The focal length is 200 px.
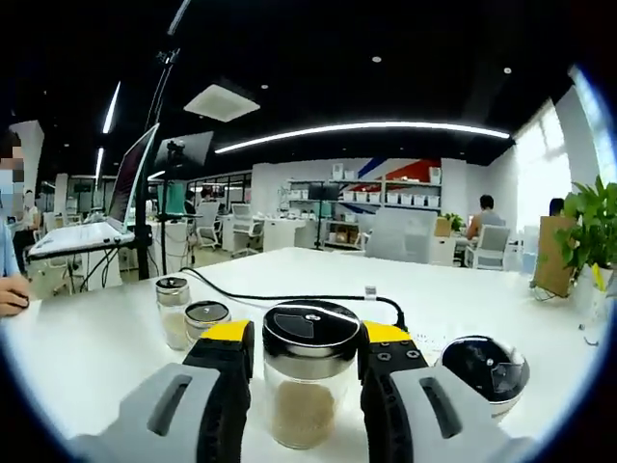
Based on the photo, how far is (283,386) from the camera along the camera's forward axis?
86 mm

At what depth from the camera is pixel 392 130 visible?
12.101 feet

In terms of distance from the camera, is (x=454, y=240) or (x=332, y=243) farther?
(x=332, y=243)

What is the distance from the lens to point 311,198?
12.571ft

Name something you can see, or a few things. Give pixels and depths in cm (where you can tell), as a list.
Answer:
- white desk (117, 333)
- seasoning bottle (311, 386): 8.2 cm
- black-lidded jar (486, 371)
- black cable (289, 297)

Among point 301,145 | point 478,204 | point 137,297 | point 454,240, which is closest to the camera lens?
point 137,297

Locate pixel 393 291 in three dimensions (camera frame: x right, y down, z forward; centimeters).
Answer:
(22.2, 15.6, 46.8)

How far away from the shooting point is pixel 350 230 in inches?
197.93

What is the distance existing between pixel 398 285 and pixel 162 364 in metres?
0.553

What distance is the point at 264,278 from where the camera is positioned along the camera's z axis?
1.750 feet

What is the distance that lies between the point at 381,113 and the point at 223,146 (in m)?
3.513

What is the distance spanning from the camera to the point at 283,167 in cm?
510.6

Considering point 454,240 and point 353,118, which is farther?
point 353,118

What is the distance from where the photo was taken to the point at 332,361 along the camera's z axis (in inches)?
3.24

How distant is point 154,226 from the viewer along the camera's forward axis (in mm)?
1492

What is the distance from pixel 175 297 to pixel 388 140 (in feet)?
16.365

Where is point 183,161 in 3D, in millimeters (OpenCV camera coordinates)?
(-1041, -584, 1424)

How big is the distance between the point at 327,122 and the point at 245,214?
241.7 cm
